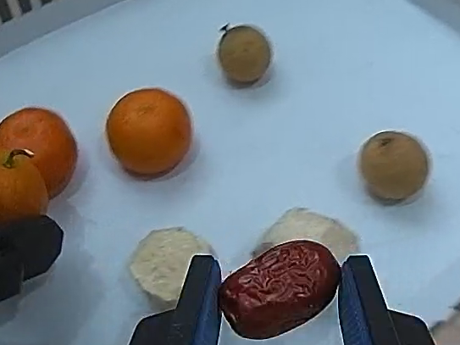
Query: Quick check: the red date at pixel (287, 282) wider than 30 millimeters?
Result: no
Query: What's the span of the red date at pixel (287, 282) along its longest direction? I need it in mm. A rough figure will do.
Result: 29 millimeters
